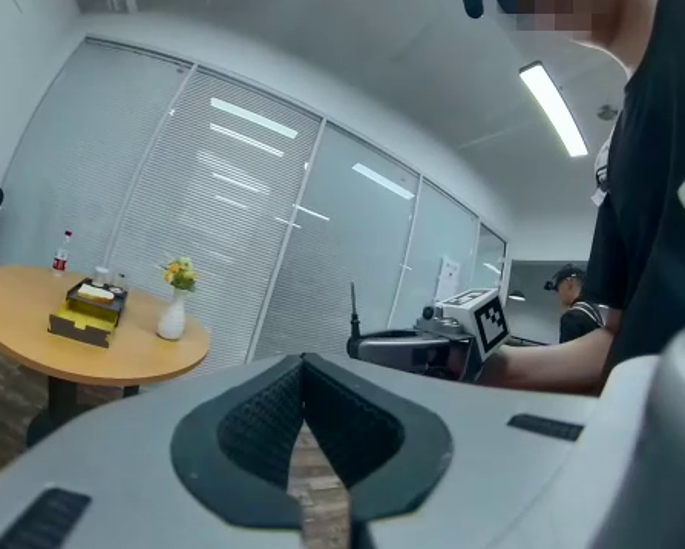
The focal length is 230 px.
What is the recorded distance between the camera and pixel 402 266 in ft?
6.906

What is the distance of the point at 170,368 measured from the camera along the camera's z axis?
1.865 feet

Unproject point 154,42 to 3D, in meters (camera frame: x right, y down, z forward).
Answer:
(-1.367, -1.746, 0.832)

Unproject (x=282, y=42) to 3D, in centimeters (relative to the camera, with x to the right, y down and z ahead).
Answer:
(-42.2, -197.0, 133.0)

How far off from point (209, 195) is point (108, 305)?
0.955 meters

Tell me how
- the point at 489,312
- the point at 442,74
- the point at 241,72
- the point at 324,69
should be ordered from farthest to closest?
the point at 442,74 > the point at 324,69 > the point at 241,72 > the point at 489,312

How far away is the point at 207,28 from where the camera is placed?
100.9cm

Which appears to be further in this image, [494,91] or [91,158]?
[494,91]

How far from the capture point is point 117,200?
0.981 m

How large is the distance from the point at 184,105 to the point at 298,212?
3.778 ft

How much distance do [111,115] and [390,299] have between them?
8.623 feet

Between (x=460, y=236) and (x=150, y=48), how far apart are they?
3.407 metres

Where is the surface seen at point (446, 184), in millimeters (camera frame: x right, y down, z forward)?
(1157, -926, 2349)

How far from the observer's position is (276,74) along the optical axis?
136.8cm

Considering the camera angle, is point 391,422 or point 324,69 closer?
point 391,422

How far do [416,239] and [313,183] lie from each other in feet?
3.638

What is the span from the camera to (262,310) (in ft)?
5.052

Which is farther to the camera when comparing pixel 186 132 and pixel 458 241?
pixel 458 241

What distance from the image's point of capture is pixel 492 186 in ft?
9.333

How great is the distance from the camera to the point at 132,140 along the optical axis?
3.142 feet

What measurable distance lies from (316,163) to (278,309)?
1.127 metres

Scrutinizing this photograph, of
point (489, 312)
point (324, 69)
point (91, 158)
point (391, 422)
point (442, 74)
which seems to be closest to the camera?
point (391, 422)

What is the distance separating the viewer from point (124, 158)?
37.67 inches
